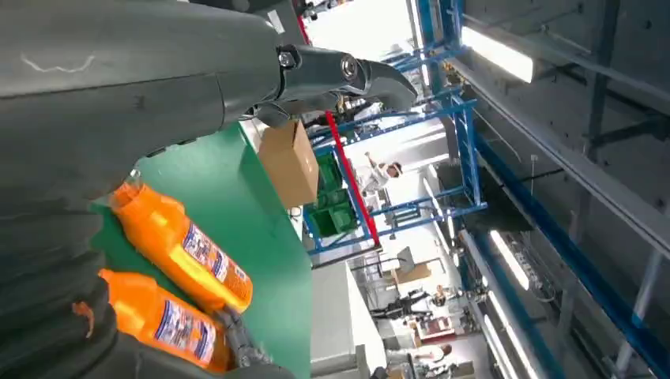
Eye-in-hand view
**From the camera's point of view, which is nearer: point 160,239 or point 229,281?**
point 160,239

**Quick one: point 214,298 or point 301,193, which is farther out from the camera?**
point 301,193

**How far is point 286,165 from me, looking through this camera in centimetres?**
98.9 cm

